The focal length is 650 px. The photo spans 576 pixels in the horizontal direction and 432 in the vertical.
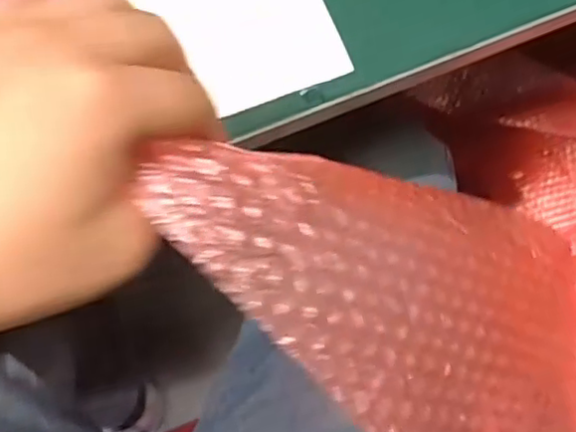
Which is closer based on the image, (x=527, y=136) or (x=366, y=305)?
(x=366, y=305)

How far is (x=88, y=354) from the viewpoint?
876 millimetres

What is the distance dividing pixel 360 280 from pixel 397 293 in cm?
1.9

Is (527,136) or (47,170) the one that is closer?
(47,170)

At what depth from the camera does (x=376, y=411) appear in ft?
0.771

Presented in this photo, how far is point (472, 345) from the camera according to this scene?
271 millimetres

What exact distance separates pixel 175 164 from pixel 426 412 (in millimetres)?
132

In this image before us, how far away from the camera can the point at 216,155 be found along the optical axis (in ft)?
0.739

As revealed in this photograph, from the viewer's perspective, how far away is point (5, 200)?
18.5cm

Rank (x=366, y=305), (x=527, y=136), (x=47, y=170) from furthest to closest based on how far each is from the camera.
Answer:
(x=527, y=136)
(x=366, y=305)
(x=47, y=170)

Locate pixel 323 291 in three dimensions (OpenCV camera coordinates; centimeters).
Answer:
(1.3, 2.6, 22.9)

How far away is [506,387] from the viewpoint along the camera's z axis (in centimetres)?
29.1

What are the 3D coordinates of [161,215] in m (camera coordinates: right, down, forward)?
(-0.040, -0.001, 0.209)

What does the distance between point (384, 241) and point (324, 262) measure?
1.34 inches

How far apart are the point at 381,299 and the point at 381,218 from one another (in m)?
0.034

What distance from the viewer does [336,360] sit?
0.227 m

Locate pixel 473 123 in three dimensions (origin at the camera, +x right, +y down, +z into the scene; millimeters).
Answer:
(248, -124, 841)

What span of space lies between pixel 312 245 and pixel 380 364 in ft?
0.166

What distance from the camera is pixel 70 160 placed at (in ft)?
0.601

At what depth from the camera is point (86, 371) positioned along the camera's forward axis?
87.6 cm

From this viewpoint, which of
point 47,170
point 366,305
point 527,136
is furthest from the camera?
point 527,136

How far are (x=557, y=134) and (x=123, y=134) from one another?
717 millimetres
